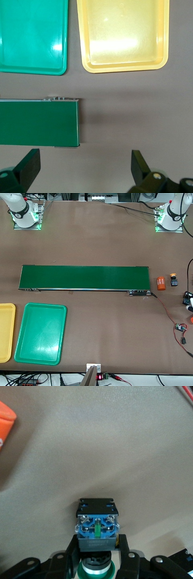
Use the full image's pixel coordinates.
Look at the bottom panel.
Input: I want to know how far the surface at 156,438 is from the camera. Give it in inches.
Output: Approximately 5.3 inches
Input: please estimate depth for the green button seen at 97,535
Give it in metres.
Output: Approximately 0.130 metres
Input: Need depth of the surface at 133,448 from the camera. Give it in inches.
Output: Approximately 5.4 inches
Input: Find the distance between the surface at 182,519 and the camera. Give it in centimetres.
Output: Approximately 17.0 centimetres
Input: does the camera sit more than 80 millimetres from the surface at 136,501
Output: Yes
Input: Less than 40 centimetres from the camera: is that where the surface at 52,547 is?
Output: Yes
